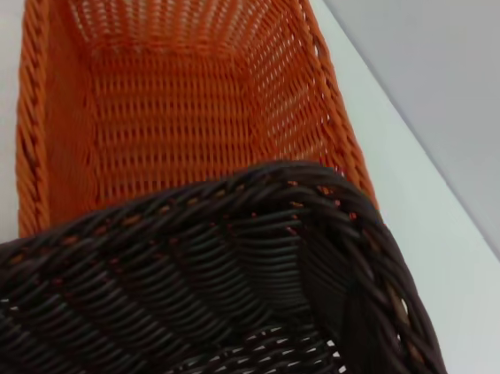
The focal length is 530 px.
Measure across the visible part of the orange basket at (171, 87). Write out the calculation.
Real size ≈ 21.2 cm
Opposite edges: (18, 96), (333, 67)
Size in the image = sqrt((333 - 18)^2 + (96 - 67)^2) = 316 px
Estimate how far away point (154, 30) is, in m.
0.45
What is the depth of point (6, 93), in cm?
39.2
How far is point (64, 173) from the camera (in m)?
0.33
